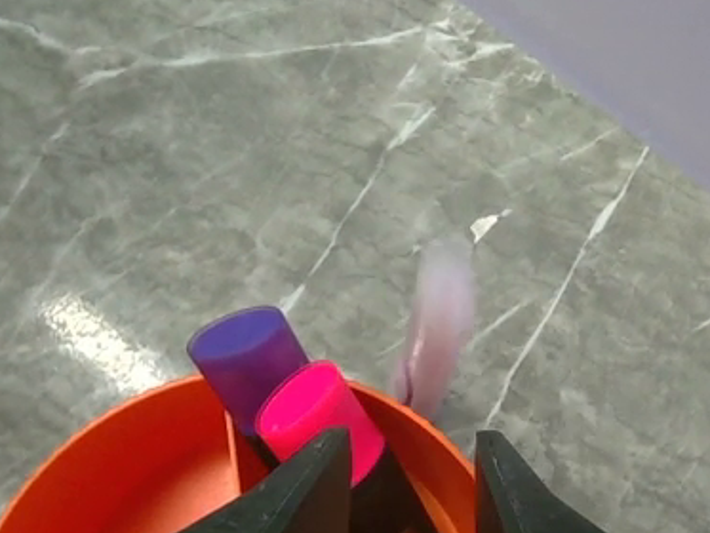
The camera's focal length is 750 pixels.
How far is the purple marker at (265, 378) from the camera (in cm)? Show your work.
Physical size: about 2.5 cm
Edge pixels: (225, 406), (305, 352)
Apparent size = sqrt((305 - 225)^2 + (406 - 352)^2) = 97 px
Depth = focal length * physical size / apparent size = 750 * 2.5 / 97 = 19.3 cm
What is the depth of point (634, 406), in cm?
32.4
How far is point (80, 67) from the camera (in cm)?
34.2
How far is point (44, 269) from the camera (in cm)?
31.2
